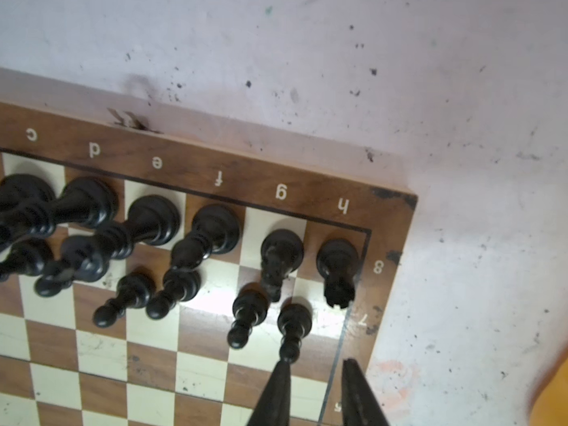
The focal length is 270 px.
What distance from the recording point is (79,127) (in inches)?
4.65

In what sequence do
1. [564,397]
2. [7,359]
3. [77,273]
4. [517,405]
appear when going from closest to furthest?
1. [77,273]
2. [564,397]
3. [517,405]
4. [7,359]

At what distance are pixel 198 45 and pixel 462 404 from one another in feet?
0.71

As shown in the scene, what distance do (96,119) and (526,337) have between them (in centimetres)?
22.9

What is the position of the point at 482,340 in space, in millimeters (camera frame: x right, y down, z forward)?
(104, 63, 130)

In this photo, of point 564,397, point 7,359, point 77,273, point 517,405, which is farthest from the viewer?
point 7,359

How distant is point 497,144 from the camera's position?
0.10 meters

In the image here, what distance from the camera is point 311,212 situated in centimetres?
11.1

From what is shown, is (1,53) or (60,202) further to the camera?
(1,53)

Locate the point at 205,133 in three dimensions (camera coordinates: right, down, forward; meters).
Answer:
(-0.033, -0.032, 0.125)

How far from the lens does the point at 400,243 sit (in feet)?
0.35

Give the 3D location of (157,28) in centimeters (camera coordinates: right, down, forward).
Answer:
(-4.9, -6.9, 11.8)

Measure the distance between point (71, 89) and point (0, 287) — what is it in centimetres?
9.5

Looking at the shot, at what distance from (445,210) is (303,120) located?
7.4cm

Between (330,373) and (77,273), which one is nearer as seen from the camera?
(77,273)

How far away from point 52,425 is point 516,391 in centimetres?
26.3

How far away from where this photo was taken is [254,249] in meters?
0.12

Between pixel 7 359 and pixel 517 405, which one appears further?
pixel 7 359

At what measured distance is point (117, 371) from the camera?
0.494 ft

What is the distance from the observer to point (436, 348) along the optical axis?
0.444 ft

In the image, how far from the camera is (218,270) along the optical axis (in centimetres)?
12.5

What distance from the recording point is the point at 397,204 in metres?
0.10

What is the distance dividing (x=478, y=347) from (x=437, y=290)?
4.0 centimetres
